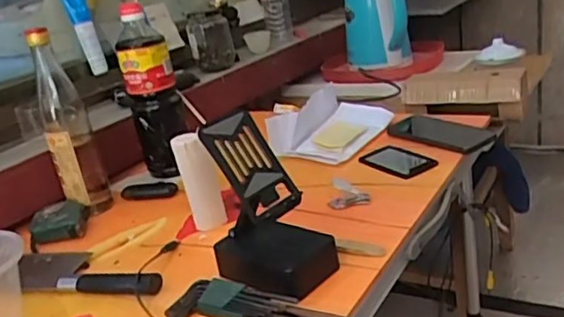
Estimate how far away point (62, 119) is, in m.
0.791
